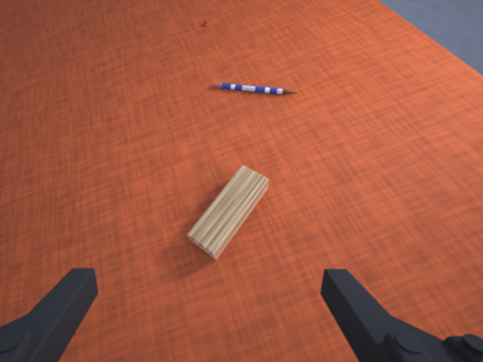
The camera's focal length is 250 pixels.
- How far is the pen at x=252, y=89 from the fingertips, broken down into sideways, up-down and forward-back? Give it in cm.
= 6.3 right, 7.4 up and 33.0 forward
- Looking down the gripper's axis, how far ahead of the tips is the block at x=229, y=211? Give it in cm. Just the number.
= 17.7
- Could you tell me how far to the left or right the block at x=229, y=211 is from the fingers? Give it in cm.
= 2.0 right
